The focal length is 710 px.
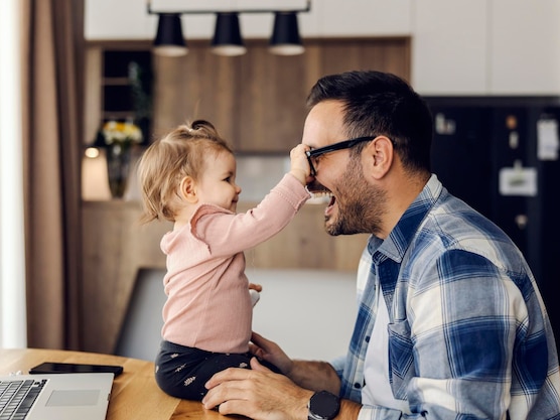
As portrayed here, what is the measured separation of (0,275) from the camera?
2867 mm

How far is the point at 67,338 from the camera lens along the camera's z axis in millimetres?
3356

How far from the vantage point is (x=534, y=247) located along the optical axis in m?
4.36

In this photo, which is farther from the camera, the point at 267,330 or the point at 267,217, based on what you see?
the point at 267,330

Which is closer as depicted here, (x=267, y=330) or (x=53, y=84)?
(x=53, y=84)

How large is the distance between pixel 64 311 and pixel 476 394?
257 cm

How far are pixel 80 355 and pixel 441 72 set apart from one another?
11.9 ft

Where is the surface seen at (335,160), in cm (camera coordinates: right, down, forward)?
(11, -10, 143)

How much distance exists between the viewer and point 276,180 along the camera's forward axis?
222 inches

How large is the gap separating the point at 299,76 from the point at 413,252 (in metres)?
4.02

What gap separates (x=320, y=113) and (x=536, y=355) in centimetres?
62

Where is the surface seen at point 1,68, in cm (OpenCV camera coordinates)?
(-114, -58, 293)

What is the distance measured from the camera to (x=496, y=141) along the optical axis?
432cm

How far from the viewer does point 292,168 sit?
143cm

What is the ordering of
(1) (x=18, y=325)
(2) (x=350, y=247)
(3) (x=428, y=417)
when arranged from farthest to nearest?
1. (2) (x=350, y=247)
2. (1) (x=18, y=325)
3. (3) (x=428, y=417)

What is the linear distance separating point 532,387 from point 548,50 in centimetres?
393

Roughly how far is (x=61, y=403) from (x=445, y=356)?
657 mm

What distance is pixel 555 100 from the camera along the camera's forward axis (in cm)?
468

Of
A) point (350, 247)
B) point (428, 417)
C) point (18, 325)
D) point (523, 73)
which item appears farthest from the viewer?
point (523, 73)

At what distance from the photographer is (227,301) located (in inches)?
55.1

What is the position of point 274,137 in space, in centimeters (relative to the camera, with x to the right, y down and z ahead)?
(-4, -53, 522)

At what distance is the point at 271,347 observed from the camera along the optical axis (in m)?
1.55
